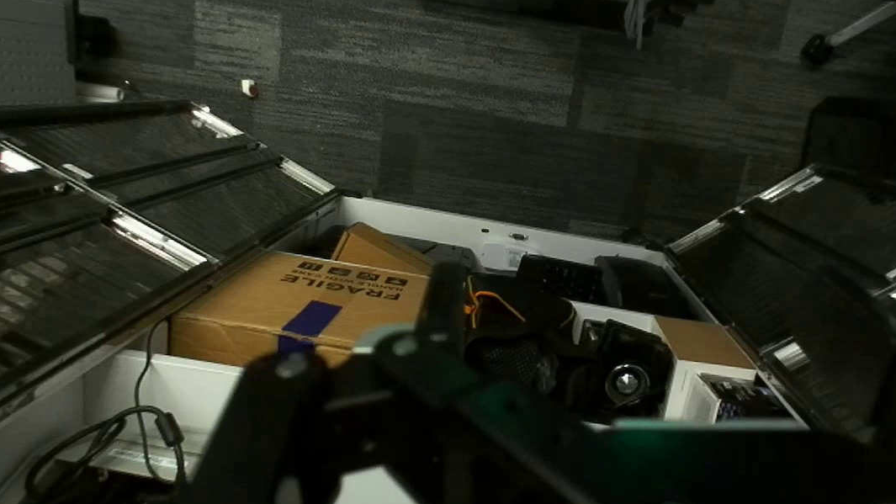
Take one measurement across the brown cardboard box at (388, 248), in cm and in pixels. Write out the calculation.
True span ≈ 12.9 cm
Edges: (340, 240), (422, 254)
Span in the image = √((422 − 340)² + (254 − 240)²) = 83 px
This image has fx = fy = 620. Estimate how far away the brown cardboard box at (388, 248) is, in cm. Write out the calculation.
Distance = focal length × true span ÷ span in the image = 620 × 12.9 ÷ 83 = 96.4 cm
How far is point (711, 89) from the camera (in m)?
1.175
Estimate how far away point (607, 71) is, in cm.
117.1
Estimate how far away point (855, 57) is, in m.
1.161
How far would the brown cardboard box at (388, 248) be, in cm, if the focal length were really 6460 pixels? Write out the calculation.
Distance = focal length × true span ÷ span in the image = 6460 × 12.9 ÷ 83 = 1004.0 cm
